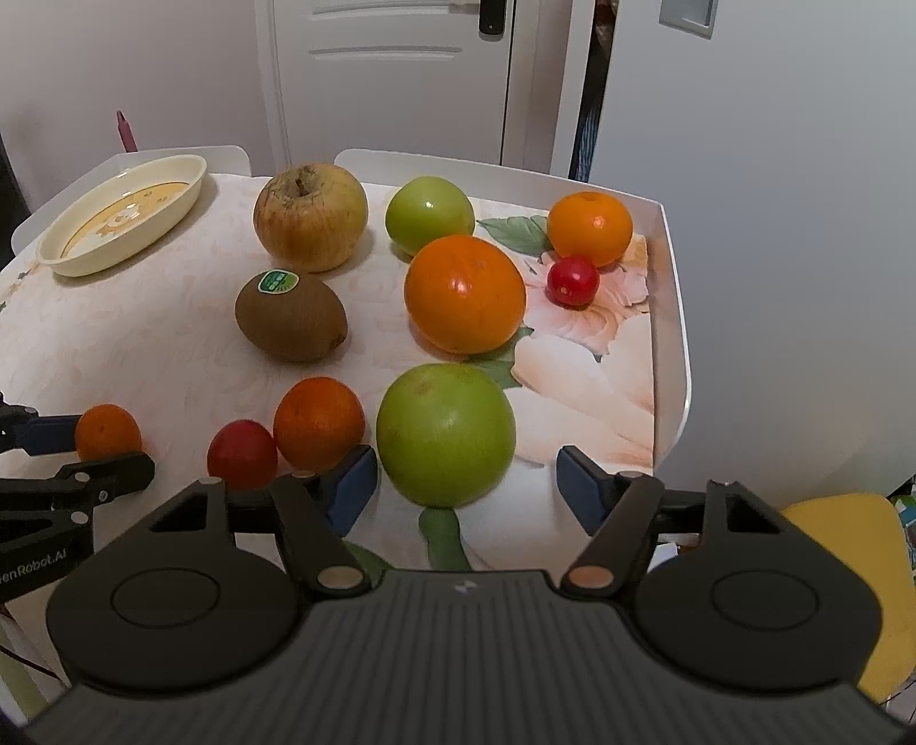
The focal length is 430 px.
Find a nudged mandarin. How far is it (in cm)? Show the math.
Position in the image: (462, 288)
Edges: (404, 294), (525, 294)
Size in pixels = 525 - 404 = 121 px
Actual size ≈ 5.8 cm
Depth = focal length · actual size / size in pixels = 430 · 5.8 / 121 = 20.6 cm
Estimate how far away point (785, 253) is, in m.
0.334
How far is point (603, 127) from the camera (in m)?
0.317
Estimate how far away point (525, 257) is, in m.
0.283
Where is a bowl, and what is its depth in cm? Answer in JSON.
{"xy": [138, 205], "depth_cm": 33.3}
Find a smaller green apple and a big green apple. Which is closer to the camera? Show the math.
Smaller green apple: at (427, 208), depth ≈ 24.4 cm
Big green apple: at (446, 423), depth ≈ 13.9 cm
Comparison: 13.9 < 24.4
Answer: big green apple
